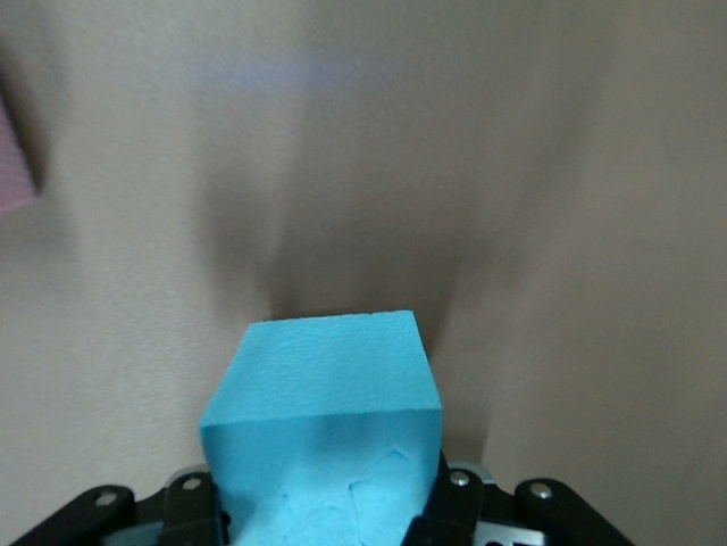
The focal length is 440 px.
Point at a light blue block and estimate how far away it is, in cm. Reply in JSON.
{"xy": [322, 421], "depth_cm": 10.4}
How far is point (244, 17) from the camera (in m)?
0.138
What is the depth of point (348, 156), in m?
0.158
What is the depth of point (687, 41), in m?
0.166
